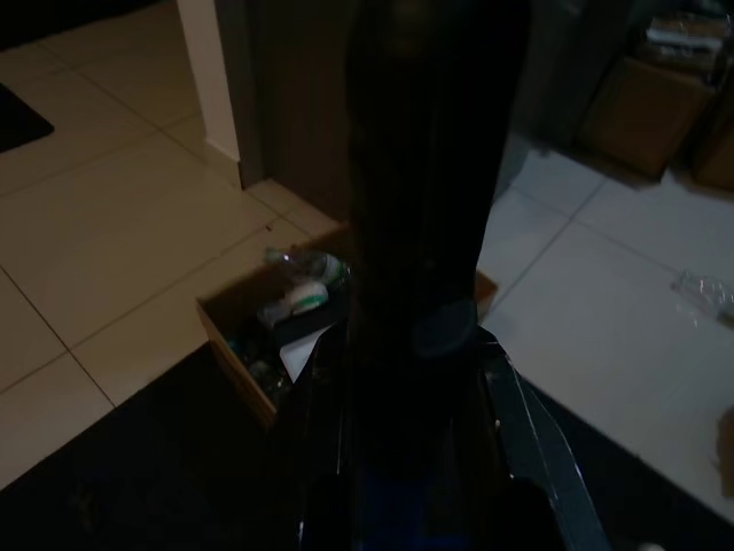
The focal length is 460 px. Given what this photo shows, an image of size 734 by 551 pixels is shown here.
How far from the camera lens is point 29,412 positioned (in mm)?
805

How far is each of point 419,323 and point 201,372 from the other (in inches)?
33.83

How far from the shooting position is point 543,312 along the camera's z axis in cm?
100.4

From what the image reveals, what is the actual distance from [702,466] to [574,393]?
24.0 centimetres

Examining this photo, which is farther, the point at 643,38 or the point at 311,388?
the point at 643,38

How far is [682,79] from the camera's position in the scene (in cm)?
115.8

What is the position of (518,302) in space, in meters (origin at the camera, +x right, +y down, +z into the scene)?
(0.335, 0.059, 1.018)

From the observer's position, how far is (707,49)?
1.145 metres

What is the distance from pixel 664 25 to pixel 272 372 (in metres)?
1.306

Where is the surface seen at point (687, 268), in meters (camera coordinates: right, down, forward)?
(0.789, -0.020, 1.125)

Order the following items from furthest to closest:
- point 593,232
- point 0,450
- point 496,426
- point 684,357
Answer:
1. point 593,232
2. point 684,357
3. point 0,450
4. point 496,426

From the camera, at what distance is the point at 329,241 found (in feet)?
2.867

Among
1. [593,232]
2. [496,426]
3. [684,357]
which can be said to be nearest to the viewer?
[496,426]

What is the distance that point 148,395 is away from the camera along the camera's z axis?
0.823 metres

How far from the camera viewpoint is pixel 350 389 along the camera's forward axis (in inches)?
2.78

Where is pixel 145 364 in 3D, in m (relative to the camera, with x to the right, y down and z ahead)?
(-0.424, 0.168, 0.864)

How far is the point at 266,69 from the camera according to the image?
0.985 m

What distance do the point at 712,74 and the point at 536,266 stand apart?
679 millimetres

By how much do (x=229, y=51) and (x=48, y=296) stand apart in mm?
635

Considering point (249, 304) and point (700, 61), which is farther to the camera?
point (700, 61)

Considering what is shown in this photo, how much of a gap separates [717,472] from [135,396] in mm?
1049

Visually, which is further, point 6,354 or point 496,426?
point 6,354

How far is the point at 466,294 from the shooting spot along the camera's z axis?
0.241 feet
